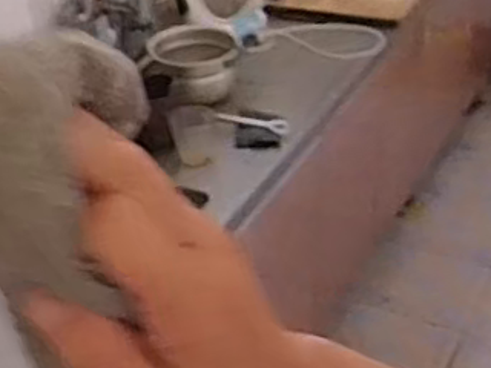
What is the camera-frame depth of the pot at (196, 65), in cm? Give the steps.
Edges: (141, 64), (236, 64)
Actual span across the view ≈ 18.6 cm
Span in the image = 236 - 141 = 95 px
Focal length ≈ 870 px
Depth = focal length · actual span / span in the image = 870 · 18.6 / 95 = 170.3 cm
